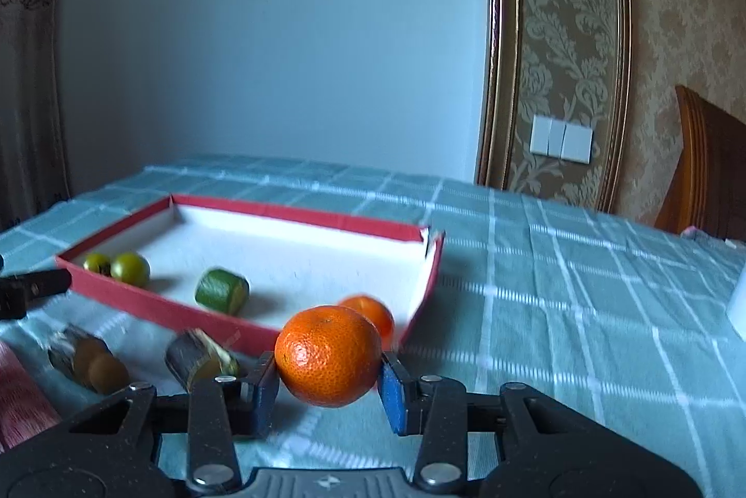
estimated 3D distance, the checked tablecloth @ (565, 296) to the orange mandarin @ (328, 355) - 32 centimeters.
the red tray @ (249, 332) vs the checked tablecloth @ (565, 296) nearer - The red tray.
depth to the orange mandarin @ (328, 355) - 12 centimeters.
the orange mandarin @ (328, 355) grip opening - 4 centimeters.
